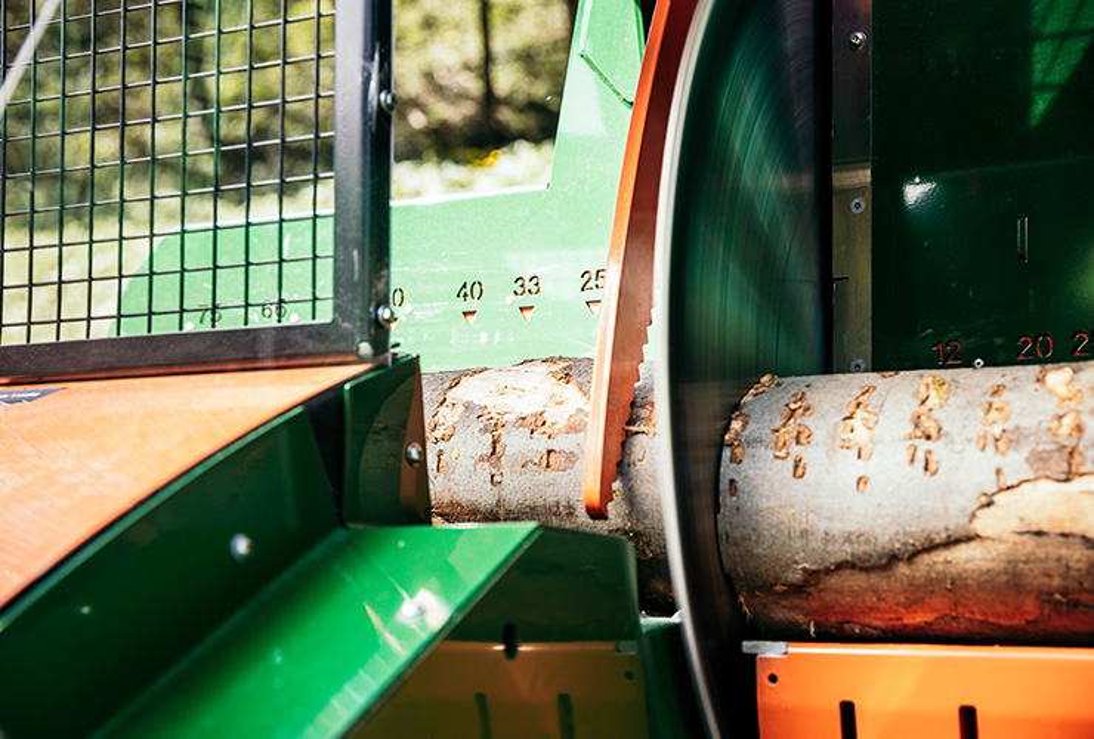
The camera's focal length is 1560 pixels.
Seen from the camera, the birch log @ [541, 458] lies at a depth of 1.7 m.
